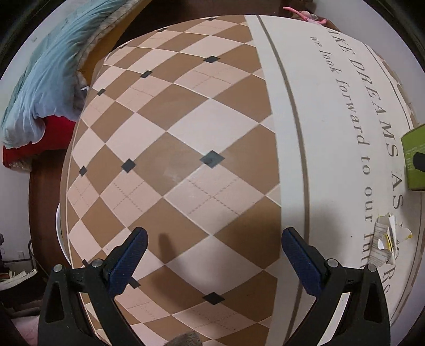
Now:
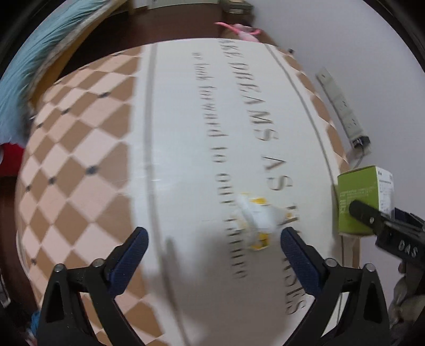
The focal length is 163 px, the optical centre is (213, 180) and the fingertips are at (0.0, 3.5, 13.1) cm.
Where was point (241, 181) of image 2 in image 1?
[378, 197]
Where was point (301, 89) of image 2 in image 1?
[404, 105]
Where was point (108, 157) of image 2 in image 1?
[242, 146]
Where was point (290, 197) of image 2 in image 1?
[401, 216]
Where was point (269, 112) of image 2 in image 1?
[390, 126]
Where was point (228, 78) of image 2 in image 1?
[355, 77]
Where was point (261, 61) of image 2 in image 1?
[370, 64]
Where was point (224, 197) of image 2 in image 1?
[368, 212]
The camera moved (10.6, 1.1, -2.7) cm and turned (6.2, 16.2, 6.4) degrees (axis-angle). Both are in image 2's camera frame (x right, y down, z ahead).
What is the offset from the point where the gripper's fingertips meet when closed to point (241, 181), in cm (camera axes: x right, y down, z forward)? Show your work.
Match in image 1: (378, 197)
Lens distortion: too large to triangulate
Estimated depth ≈ 16.5 cm
Right of the camera = (x − centre x) × depth / focal length = (241 − 213) × 16.5 / 163 = 2.8 cm
Down from the camera = (y − centre y) × depth / focal length = (181 − 180) × 16.5 / 163 = 0.1 cm
Offset = (right, down, depth) − fingertips = (2.8, 0.1, 16.5) − (0.0, 3.5, 13.1) = (2.8, -3.4, 3.4) cm
Between the fingers? no
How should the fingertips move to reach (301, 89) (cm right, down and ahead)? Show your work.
Match in image 1: (404, 105)
Lens distortion: too large to triangulate
Estimated depth ≈ 21.2 cm
Right of the camera ≈ 14.7 cm
Down from the camera ≈ -15.0 cm
Offset = (right, down, depth) − fingertips = (14.7, -15.0, 21.2) − (0.0, 3.5, 13.1) = (14.7, -18.5, 8.1) cm
Between the fingers? no
